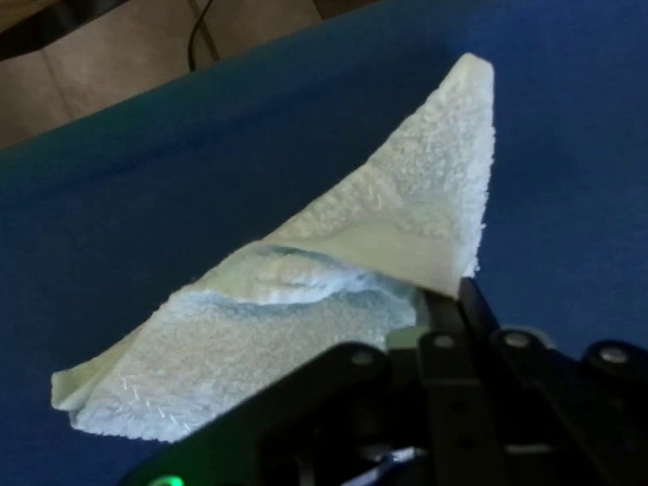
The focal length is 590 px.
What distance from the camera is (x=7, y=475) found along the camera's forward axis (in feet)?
0.86

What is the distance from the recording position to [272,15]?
1161 mm

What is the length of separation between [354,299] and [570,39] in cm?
12.8

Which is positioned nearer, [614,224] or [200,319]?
[200,319]

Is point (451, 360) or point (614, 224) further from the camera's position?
point (614, 224)

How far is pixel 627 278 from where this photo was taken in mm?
225

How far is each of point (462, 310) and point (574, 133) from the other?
0.353 ft

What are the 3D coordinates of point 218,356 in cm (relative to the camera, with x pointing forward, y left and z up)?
(20.4, 3.6, -3.9)

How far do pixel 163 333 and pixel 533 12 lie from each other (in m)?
0.18

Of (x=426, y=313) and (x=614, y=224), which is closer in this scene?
(x=426, y=313)

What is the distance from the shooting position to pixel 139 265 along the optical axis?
0.25m

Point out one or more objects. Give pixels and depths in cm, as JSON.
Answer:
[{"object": "towel", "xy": [435, 169], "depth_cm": 18.0}]

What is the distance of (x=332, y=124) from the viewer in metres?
0.23

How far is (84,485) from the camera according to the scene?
259mm

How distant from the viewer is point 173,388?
208 millimetres

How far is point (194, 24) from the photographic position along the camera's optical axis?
118.5cm

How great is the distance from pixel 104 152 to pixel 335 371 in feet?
0.57

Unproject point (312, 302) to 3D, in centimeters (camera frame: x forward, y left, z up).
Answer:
(19.6, 0.4, -2.0)
